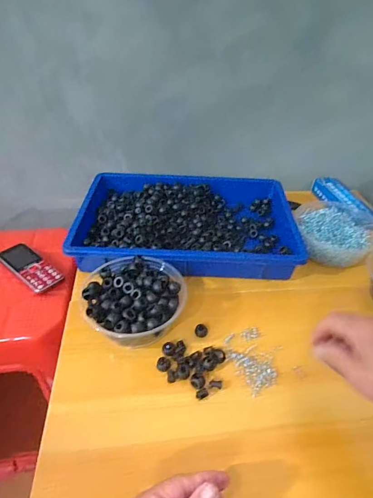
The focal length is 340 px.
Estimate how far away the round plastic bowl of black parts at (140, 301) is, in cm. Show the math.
Edges: (81, 298), (187, 298)
Actual size ≈ 14.1 cm
Apparent size = 187 − 81 = 106 px
Depth = focal length × actual size ÷ apparent size = 340 × 14.1 ÷ 106 = 45.2 cm
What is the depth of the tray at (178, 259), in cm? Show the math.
Edges: (64, 240), (306, 251)
Actual size ≈ 42.6 cm
Apparent size = √((306 − 64)² + (251 − 240)²) = 242 px
Depth = focal length × actual size ÷ apparent size = 340 × 42.6 ÷ 242 = 59.9 cm
